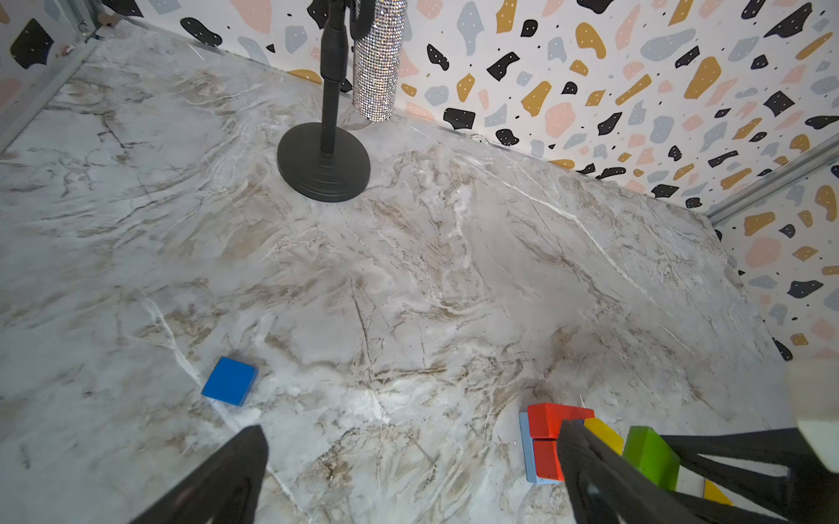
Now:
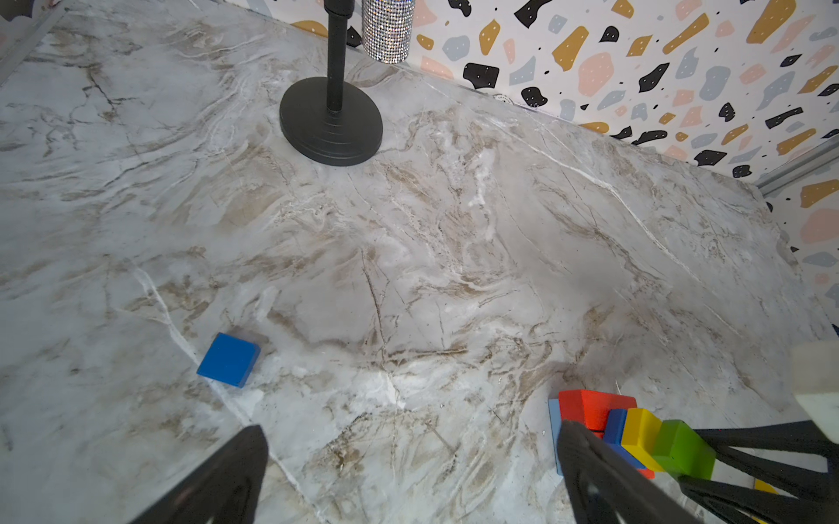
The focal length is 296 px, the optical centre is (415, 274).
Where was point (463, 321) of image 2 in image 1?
[443, 342]
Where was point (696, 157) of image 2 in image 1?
[653, 190]
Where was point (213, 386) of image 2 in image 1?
[215, 406]
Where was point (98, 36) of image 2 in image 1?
[112, 86]
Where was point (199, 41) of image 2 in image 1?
[205, 89]
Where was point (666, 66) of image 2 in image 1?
[619, 114]
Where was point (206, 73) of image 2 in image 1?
[210, 118]
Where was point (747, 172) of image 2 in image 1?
[698, 203]
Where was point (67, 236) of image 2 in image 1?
[82, 269]
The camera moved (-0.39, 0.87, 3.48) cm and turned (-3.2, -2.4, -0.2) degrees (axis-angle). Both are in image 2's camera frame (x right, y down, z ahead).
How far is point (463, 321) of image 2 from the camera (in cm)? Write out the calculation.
In image 1: (443, 342)
Lens distortion: small
Corrected for the turn = (443, 342) rotated by (3.2, 2.4, 0.2) degrees = (455, 325)
Parallax in x = 455 - 463 = -8 px, too small to triangulate
Estimated depth: about 29.9 cm
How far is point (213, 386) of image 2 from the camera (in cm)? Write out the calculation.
In image 1: (215, 406)
Lens distortion: small, but non-square pixels can throw off triangulation
Estimated depth: about 22.1 cm
